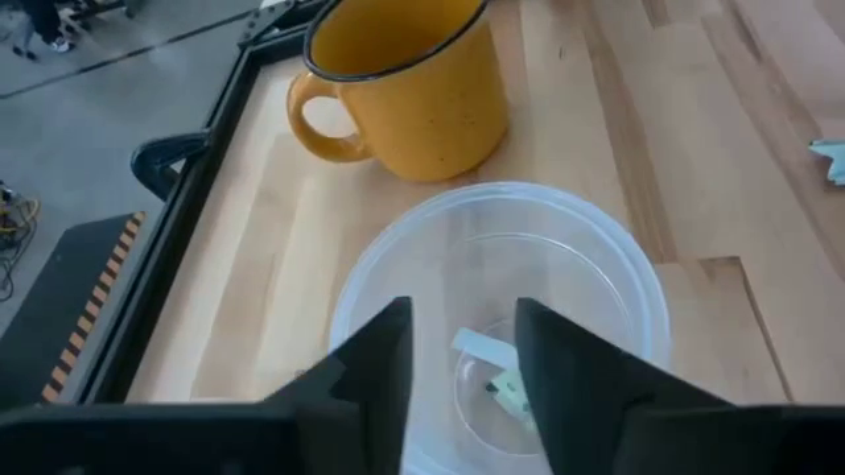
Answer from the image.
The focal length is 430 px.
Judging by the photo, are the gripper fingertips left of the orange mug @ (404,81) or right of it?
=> right
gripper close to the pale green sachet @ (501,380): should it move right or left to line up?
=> right
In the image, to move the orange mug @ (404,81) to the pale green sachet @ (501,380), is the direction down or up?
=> down
